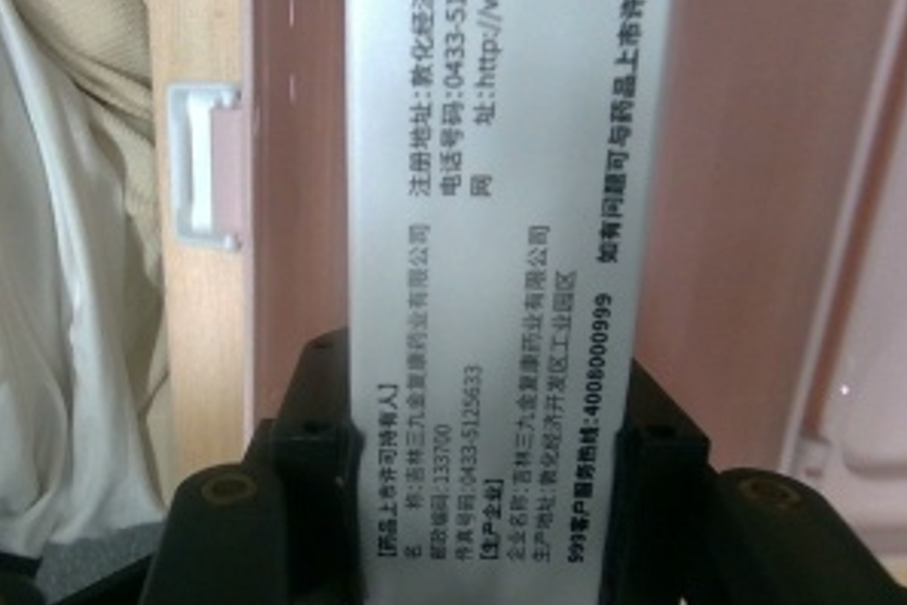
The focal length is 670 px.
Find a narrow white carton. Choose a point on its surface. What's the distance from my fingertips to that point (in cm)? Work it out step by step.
Where the fingertips would meet: pixel (445, 392), depth ~ 11.2 cm
Narrow white carton: pixel (505, 74), depth ~ 6.5 cm
Ahead = object depth - fingertip depth = 6.5 - 11.2 = -4.7 cm
Right of the fingertips ~ 0.2 cm
Down from the fingertips ~ -3.4 cm
Straight-line distance = sqrt(ahead**2 + right**2 + down**2) = sqrt((-4.7)**2 + 0.2**2 + (-3.4)**2) = 5.8 cm
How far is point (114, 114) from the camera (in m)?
0.31
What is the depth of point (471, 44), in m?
0.06
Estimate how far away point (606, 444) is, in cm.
7.7
